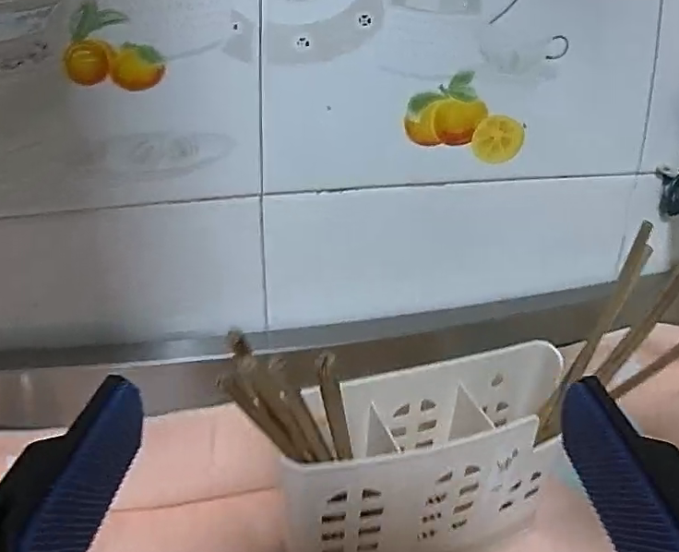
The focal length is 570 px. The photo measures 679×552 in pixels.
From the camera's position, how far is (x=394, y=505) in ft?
1.02

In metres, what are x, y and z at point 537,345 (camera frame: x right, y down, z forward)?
(0.136, 0.050, 0.375)

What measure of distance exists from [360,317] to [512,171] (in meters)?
0.17

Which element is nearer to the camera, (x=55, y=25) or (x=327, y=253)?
(x=55, y=25)

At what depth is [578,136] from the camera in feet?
1.39

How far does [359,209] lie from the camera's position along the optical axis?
0.41m

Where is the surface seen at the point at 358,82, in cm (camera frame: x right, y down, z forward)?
(1.2, -12.7, 36.1)

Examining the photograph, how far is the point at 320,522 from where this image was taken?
0.31 m

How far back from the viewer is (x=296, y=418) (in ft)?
0.81

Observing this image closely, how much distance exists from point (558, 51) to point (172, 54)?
0.28 meters

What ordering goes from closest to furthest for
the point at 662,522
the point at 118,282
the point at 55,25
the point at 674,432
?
the point at 662,522, the point at 55,25, the point at 118,282, the point at 674,432

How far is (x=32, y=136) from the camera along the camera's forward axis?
0.32 meters

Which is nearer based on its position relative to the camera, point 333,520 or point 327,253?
point 333,520

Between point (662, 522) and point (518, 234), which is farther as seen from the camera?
point (518, 234)

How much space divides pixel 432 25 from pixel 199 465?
35.8 centimetres

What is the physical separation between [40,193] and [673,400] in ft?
1.97

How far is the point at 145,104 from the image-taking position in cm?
33.3

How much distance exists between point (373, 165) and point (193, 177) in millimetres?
125

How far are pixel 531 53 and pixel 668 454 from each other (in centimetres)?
36.5

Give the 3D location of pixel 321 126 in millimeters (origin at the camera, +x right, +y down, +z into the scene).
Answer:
(-12, -99, 370)

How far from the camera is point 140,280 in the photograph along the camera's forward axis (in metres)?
0.39

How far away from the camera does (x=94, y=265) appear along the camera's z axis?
375 millimetres

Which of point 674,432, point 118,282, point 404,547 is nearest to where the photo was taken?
point 404,547
